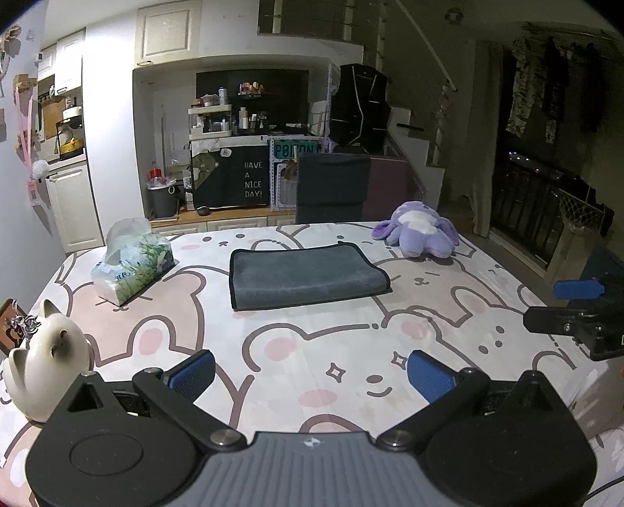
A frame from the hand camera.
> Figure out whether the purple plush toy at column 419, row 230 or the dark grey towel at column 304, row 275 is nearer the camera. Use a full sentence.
Checking the dark grey towel at column 304, row 275 against the purple plush toy at column 419, row 230, the one with less depth is the dark grey towel.
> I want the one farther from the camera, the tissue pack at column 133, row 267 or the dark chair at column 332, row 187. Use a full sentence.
In terms of distance to the camera, between the tissue pack at column 133, row 267 and the dark chair at column 332, row 187 the larger belongs to the dark chair.
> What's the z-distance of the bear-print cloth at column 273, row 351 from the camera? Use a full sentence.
The bear-print cloth at column 273, row 351 has a depth from the camera of 16.6 inches.
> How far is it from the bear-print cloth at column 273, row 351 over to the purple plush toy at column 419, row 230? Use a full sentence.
Taking depth into account, the bear-print cloth at column 273, row 351 and the purple plush toy at column 419, row 230 are 18.4 inches apart.
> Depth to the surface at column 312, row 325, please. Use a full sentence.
From the lens, the surface at column 312, row 325 is about 18.6 inches away.
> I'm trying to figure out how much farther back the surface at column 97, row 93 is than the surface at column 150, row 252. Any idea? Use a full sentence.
The surface at column 97, row 93 sits deeper in the scene than the surface at column 150, row 252, by 31.2 inches.
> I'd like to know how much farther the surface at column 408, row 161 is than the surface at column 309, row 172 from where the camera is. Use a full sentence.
Relative to the surface at column 309, row 172, the surface at column 408, row 161 is further back by 37.0 inches.
